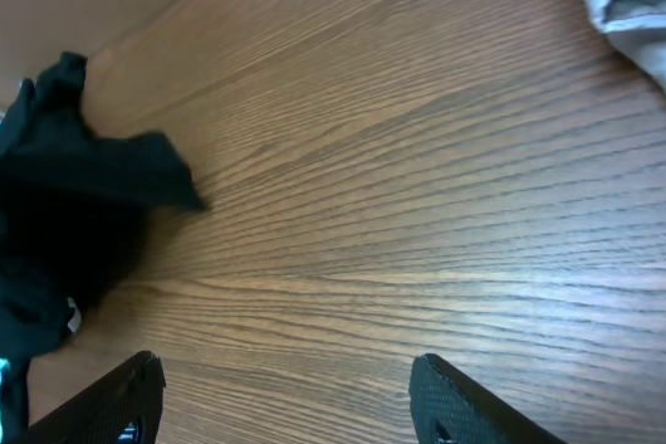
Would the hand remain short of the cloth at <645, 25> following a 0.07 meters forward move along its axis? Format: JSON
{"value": true}
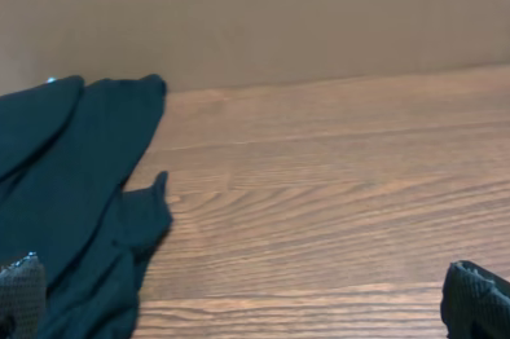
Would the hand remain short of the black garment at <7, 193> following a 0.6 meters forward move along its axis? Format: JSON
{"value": false}
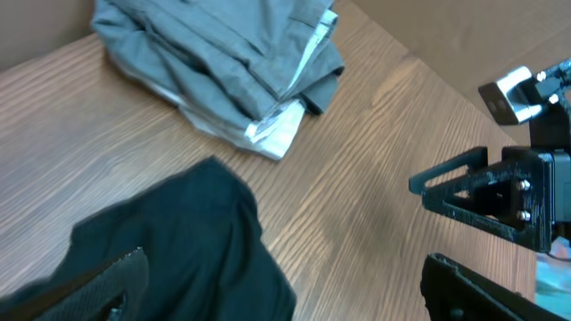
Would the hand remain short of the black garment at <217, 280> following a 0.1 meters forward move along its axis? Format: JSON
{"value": true}
